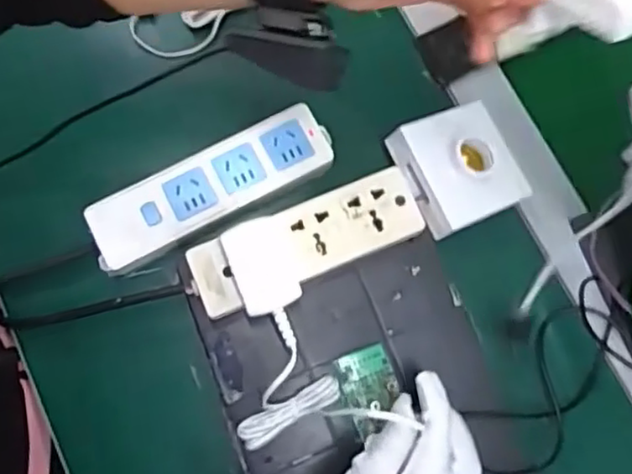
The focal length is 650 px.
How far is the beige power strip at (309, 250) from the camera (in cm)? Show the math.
Endpoints: (196, 294), (414, 198)
Actual span ≈ 17.6 cm
Span in pixels = √((414 − 196)² + (294 − 198)²) = 238 px
Distance from the camera = focal length × actual span ÷ span in pixels = 650 × 17.6 ÷ 238 = 48.1 cm
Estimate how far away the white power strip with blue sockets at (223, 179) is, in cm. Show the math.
Endpoints: (95, 247), (327, 132)
Actual span ≈ 20.3 cm
Span in pixels = √((327 − 95)² + (247 − 132)²) = 259 px
Distance from the camera = focal length × actual span ÷ span in pixels = 650 × 20.3 ÷ 259 = 50.9 cm
